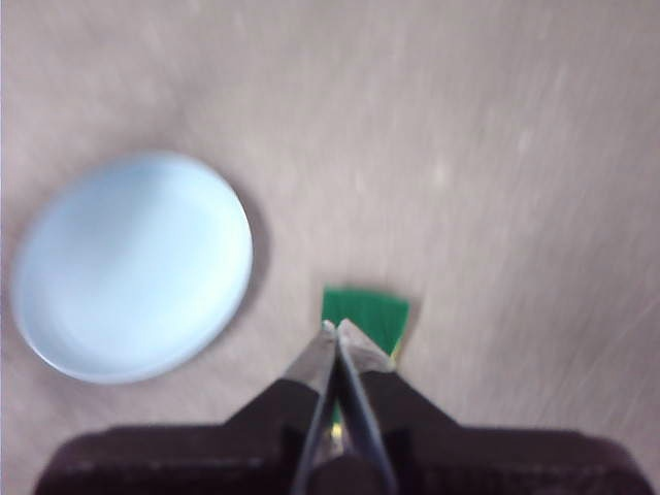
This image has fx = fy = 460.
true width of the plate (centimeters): 20
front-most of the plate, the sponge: sponge
